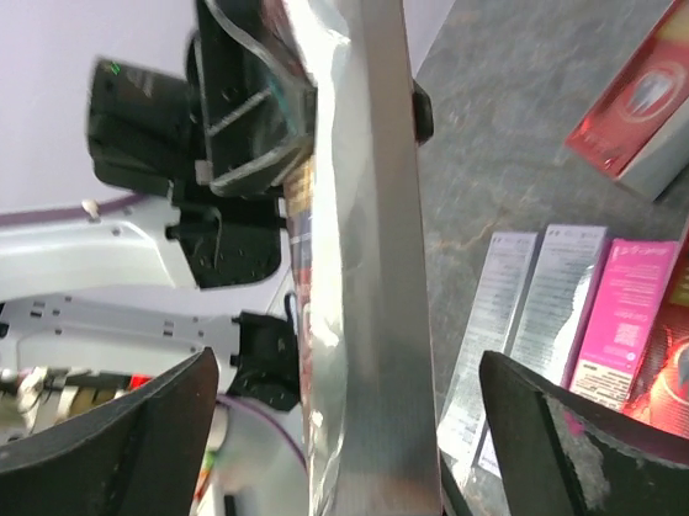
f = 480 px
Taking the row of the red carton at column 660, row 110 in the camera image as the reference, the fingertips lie below it.
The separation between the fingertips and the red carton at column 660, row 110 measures 25 cm.
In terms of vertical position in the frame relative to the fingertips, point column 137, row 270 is further up.
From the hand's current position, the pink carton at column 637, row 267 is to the right.
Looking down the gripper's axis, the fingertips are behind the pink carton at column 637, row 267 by 10 cm.
